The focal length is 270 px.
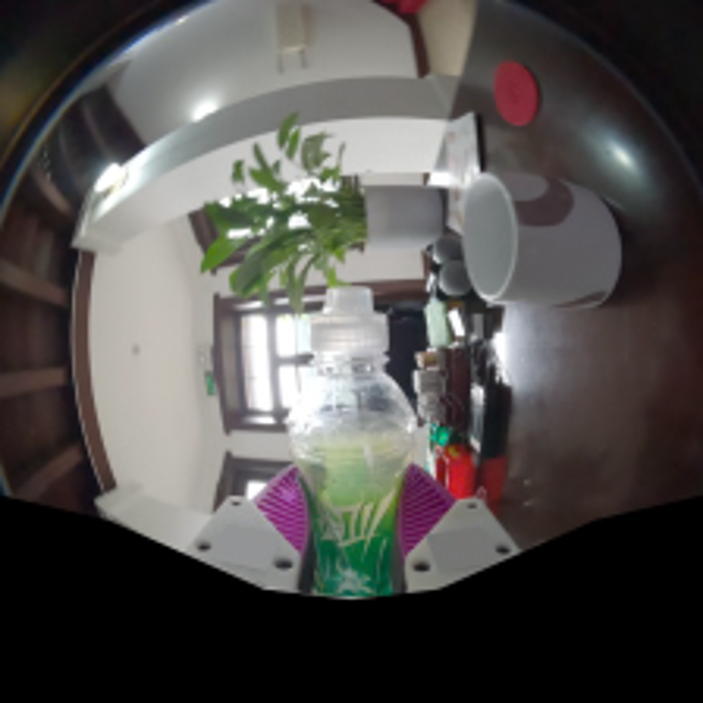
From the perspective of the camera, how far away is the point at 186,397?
3.156 meters

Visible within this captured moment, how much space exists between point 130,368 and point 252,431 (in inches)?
76.56

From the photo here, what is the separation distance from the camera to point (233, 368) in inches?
146.53

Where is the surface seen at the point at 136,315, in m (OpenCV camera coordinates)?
(-2.301, -0.367, 2.203)

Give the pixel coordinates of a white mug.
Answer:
(519, 236)

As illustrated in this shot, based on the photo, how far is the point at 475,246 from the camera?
17.4cm

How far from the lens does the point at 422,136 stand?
92.4cm

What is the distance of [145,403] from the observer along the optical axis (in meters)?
2.284

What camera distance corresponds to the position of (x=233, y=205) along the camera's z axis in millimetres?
491

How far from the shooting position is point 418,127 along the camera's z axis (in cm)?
85.7

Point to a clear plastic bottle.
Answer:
[353,456]

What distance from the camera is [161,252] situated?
2.585 meters

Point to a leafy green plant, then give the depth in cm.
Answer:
(290, 227), 56.1 cm

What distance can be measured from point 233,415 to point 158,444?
1321mm

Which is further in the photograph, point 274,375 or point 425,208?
point 274,375

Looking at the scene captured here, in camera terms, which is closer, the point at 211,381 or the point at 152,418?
the point at 152,418

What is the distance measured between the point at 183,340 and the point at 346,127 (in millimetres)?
3329

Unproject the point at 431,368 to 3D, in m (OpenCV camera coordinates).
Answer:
(0.147, 0.035, 0.501)

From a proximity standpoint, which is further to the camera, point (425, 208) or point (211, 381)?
point (211, 381)

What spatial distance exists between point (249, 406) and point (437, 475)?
383.1cm
